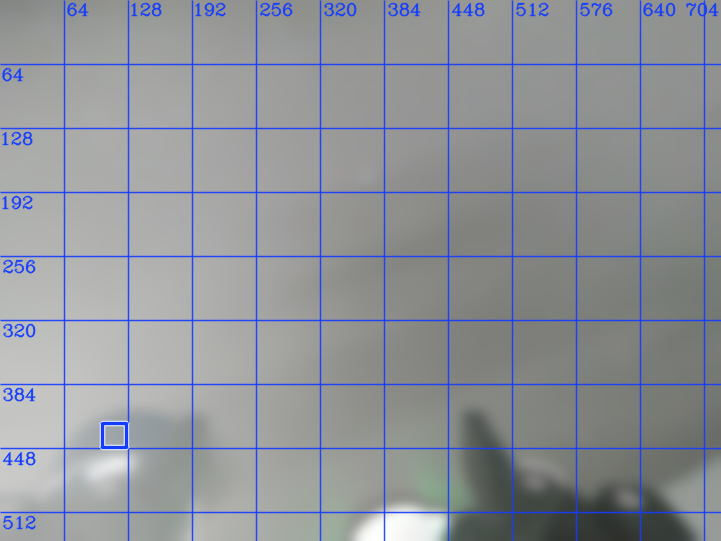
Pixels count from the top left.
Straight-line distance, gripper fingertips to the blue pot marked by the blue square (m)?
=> It's 0.445 metres.
